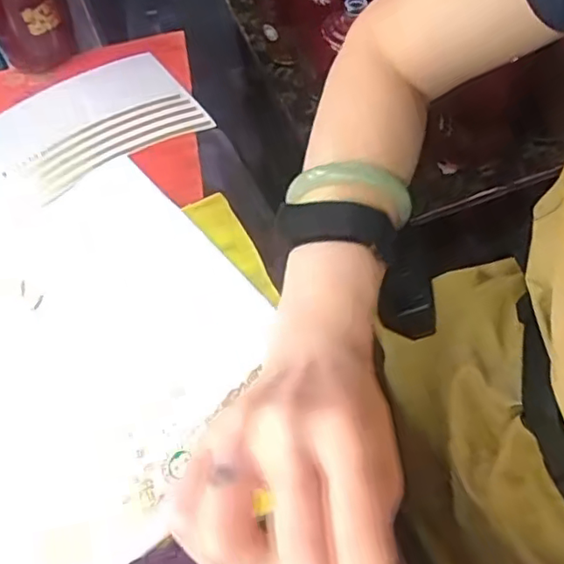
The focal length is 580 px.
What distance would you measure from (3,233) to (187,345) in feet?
0.63

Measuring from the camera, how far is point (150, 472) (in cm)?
36.6

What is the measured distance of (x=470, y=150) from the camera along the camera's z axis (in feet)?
2.23

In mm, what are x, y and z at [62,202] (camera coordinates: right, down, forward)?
(-187, -68, 483)

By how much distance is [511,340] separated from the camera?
1.348 feet

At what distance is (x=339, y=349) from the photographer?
0.28 meters

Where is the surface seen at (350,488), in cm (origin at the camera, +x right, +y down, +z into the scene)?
(2.3, 7.1, 20.7)

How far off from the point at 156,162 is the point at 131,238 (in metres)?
0.09

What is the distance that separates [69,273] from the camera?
0.44 meters

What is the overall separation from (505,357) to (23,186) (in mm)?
409

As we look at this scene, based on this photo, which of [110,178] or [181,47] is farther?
[181,47]

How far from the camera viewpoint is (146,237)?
458mm

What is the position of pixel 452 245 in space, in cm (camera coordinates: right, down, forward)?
(22.8, -5.1, 77.9)

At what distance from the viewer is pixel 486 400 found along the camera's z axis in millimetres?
404

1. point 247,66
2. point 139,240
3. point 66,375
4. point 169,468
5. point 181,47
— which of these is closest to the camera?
point 169,468

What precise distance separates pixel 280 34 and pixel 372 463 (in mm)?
699

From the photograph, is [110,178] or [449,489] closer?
[449,489]

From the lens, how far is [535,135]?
2.261ft

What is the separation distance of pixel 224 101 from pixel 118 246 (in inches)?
32.13

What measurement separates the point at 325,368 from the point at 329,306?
44mm

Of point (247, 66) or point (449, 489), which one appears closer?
point (449, 489)

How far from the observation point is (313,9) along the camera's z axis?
26.75 inches

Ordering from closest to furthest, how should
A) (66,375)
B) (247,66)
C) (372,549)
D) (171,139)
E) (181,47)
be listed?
(372,549), (66,375), (171,139), (181,47), (247,66)
